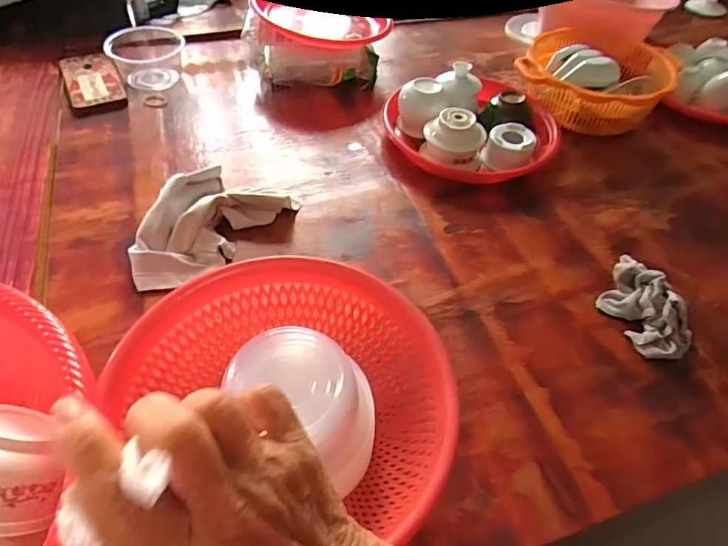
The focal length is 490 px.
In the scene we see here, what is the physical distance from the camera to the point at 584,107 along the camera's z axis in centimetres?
70.0

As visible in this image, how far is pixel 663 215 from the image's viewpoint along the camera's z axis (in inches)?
25.89

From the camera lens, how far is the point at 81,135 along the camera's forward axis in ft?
2.260

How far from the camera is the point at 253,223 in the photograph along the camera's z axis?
0.592 m

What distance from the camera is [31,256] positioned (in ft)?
1.789

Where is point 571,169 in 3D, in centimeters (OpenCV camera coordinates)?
(28.9, -14.4, 68.3)

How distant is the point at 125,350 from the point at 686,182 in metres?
0.675

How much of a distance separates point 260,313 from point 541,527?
0.301 metres

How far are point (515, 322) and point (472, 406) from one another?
127 millimetres

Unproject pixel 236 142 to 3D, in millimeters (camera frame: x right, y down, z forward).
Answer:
(-181, -185, 697)

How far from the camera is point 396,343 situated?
435 millimetres

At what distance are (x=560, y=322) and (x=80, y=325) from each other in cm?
49.3

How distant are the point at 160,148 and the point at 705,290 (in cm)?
70.9

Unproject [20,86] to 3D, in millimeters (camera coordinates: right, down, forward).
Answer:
(-531, -288, 757)

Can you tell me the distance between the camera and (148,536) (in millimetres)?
180

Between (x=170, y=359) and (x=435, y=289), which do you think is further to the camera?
(x=435, y=289)

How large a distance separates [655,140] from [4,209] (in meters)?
0.867

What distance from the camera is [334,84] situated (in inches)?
31.45

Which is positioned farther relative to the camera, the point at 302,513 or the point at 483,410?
the point at 483,410

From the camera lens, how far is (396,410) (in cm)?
42.7

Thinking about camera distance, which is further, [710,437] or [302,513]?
[710,437]

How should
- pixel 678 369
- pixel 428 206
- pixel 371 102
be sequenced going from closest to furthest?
1. pixel 678 369
2. pixel 428 206
3. pixel 371 102

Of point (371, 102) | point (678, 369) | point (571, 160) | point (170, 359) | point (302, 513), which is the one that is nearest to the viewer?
point (302, 513)
